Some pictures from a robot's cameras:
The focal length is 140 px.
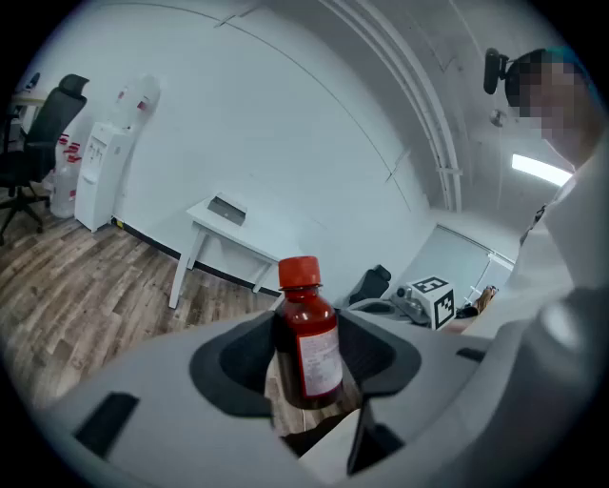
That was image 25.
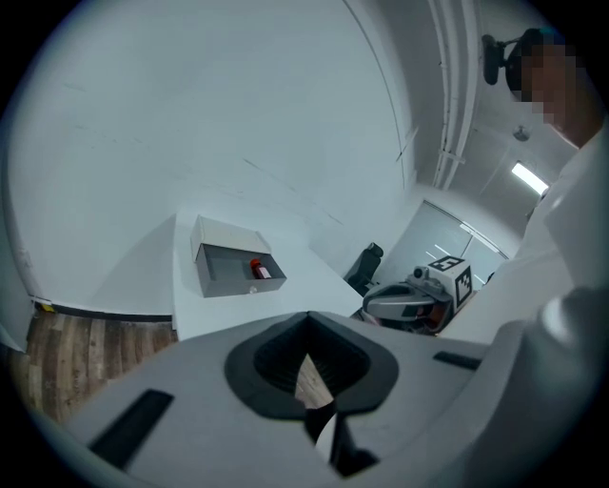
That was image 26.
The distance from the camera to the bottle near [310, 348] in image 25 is 7.8 centimetres.
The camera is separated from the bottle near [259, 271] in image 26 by 41.0 centimetres.
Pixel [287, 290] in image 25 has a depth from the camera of 9.4 centimetres.
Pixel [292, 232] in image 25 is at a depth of 132.9 centimetres.
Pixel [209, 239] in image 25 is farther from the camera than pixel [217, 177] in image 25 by 19.6 centimetres.
